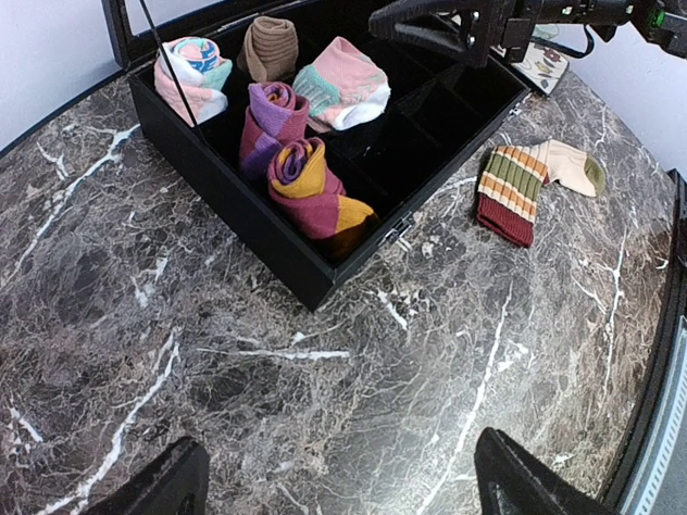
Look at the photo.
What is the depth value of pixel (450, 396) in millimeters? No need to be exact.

about 291 millimeters

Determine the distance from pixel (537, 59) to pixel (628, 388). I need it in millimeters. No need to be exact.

about 561 millimeters

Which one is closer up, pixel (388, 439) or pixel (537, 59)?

pixel (388, 439)

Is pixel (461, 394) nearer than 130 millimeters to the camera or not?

no

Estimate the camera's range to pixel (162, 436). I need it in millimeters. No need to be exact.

about 227 millimeters

